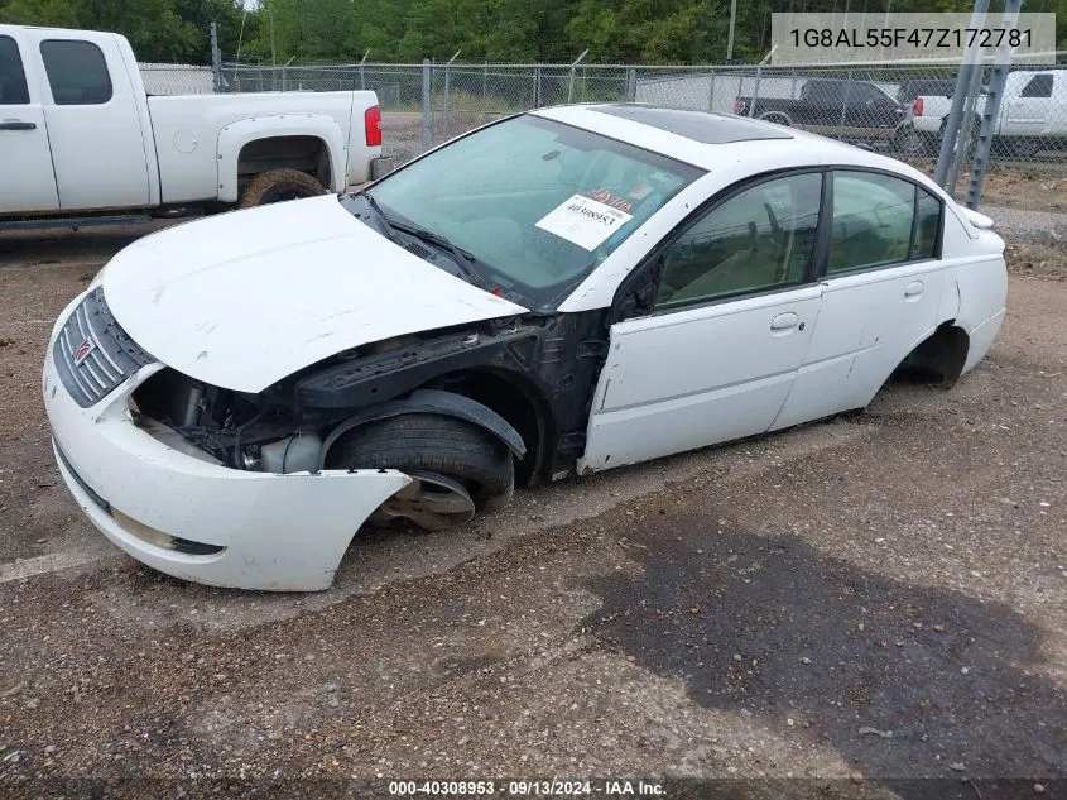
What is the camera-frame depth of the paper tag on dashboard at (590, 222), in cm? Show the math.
Edges: (535, 226), (633, 217)
Physical size across the view: about 39.8 cm
Size in the image = sqrt((633 - 535)^2 + (226 - 217)^2) = 98 px
Focal length: about 910 px
Distance = focal length * physical size / size in the image = 910 * 39.8 / 98 = 369.6 cm
